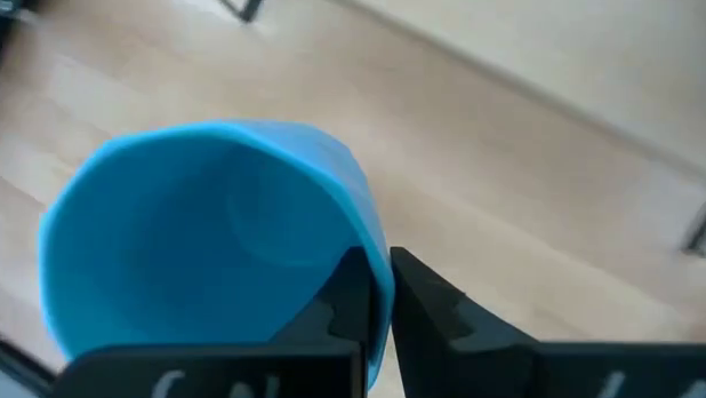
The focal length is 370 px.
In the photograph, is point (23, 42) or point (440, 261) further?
point (23, 42)

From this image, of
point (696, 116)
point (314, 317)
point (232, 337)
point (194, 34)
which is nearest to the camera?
point (314, 317)

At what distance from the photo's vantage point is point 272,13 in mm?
319

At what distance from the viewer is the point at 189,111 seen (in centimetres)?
33.2

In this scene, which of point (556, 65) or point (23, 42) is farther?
point (23, 42)

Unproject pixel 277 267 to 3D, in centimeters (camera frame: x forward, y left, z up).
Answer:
(17.4, 3.6, -3.2)

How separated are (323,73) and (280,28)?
0.187ft

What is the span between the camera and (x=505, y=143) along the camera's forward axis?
0.946 ft

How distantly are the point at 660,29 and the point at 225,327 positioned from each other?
1.146 feet

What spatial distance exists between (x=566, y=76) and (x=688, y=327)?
20.4cm

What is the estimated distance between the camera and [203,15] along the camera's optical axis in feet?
1.080

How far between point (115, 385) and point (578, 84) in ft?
1.082

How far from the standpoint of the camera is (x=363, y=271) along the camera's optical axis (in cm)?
8.5

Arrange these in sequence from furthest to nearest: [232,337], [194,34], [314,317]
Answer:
[194,34] → [232,337] → [314,317]

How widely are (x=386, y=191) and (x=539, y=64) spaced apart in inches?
6.04

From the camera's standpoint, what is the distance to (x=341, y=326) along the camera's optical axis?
0.199 feet

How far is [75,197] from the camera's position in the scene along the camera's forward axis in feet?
0.307

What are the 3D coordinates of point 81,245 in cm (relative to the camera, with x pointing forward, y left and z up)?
(10.2, 7.6, -1.3)

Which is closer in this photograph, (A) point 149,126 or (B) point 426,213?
(B) point 426,213

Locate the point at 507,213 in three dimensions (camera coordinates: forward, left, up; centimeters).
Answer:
(28.8, -12.1, -1.1)

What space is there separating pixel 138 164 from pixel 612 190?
1.011 feet

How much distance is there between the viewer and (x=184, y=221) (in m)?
0.142

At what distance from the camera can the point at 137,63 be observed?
34.0 centimetres
